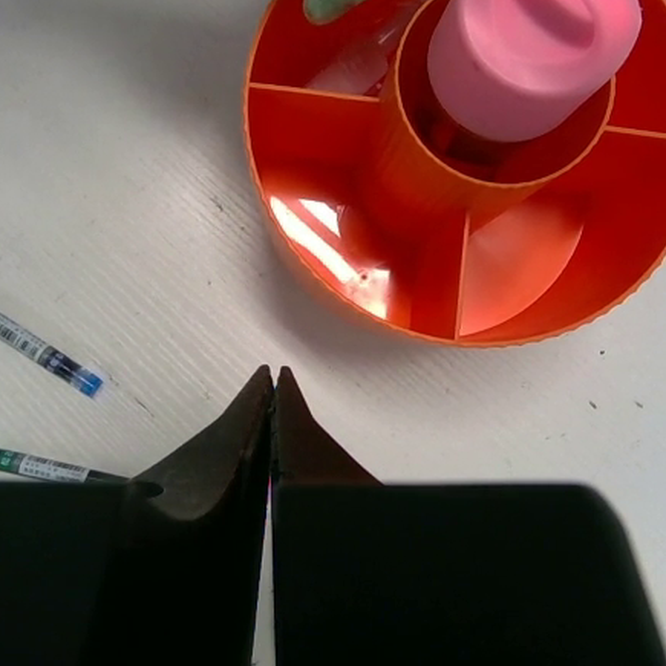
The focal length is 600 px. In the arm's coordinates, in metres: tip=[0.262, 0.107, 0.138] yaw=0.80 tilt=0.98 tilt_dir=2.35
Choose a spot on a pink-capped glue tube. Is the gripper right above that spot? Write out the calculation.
Pink-capped glue tube: pixel (532, 32)
Spot straight below the gripper: (278, 374)
Offset right in the picture ≈ 0.056 m
Offset up in the picture ≈ 0.075 m
Picture right, in the arm's axes = (cos(yaw), sin(yaw)) = (cos(0.80), sin(0.80)) = (0.697, 0.717)
Picture up, in the arm's axes = (-sin(yaw), cos(yaw)) = (-0.717, 0.697)
Move = offset right · picture right + offset up · picture up = 0.056 · (0.697, 0.717) + 0.075 · (-0.717, 0.697) = (-0.015, 0.092) m
Goal = tip + move = (0.262, 0.107) + (-0.015, 0.092) = (0.247, 0.199) m
Distance to move = √((-0.015)² + 0.092²) = 0.093 m
Lined up (within 0.02 m)? 0.093 ≥ 0.02, so no
